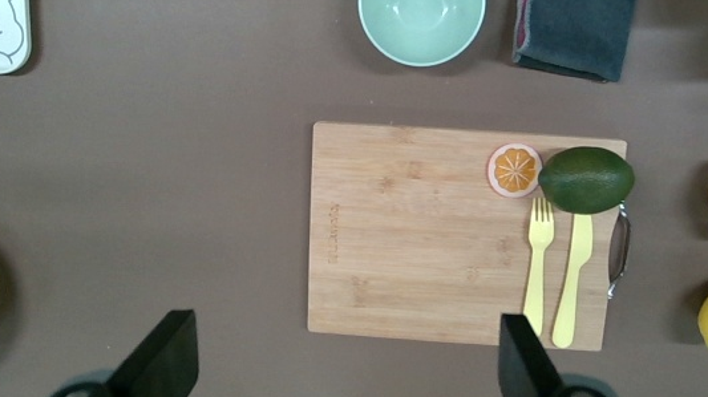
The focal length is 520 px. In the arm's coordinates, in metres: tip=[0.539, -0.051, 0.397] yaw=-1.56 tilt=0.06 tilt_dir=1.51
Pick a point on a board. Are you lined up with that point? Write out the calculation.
Board: pixel (424, 230)
Going straight down, the gripper lands at: (394, 154)
Error right in the image ≈ 0.031 m
Error up in the image ≈ -0.083 m
Image right, in the arm's axes = (cos(yaw), sin(yaw)) = (cos(-1.56), sin(-1.56)) = (0.011, -1.000)
Image up, in the arm's axes = (-sin(yaw), cos(yaw)) = (1.000, 0.011)
Move = error right · image right + error up · image up = 0.031 · (0.011, -1.000) + (-0.083) · (1.000, 0.011) = (-0.083, -0.032) m
Target = tip + move = (0.539, -0.051) + (-0.083, -0.032) = (0.456, -0.083) m
Distance to move = √((-0.083)² + (-0.032)²) = 0.089 m
Lined up (within 0.02 m)? 0.089 ≥ 0.02, so no
